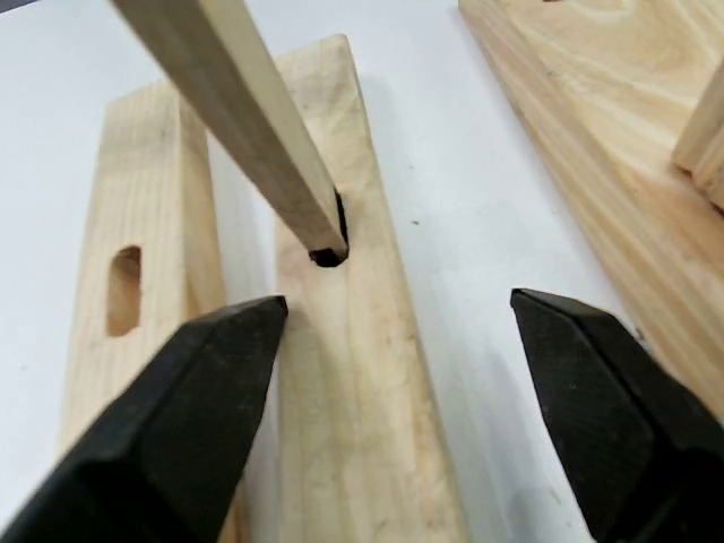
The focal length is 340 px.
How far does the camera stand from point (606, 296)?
11.5cm

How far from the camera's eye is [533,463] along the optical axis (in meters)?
0.093

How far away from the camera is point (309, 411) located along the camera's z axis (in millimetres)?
89

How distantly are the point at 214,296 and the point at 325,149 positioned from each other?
6.7 centimetres

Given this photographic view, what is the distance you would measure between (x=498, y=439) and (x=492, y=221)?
0.264 feet

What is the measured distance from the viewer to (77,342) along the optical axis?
106 mm

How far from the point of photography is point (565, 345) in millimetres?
70

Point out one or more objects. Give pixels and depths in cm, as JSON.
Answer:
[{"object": "crossbar", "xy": [233, 109], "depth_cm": 5.7}]

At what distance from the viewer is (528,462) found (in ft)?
0.307

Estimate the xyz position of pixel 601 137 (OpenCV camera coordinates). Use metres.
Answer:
(0.083, -0.057, 0.128)

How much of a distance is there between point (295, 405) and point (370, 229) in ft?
0.186

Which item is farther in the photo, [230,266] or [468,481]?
[230,266]

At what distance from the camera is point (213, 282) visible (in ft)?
0.407

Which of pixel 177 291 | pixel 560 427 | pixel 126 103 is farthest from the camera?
pixel 126 103

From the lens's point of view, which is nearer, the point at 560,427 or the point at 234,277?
the point at 560,427

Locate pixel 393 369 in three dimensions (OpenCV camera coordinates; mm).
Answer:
(4, 21, 89)

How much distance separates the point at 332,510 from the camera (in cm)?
7.8

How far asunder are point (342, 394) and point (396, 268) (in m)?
0.039
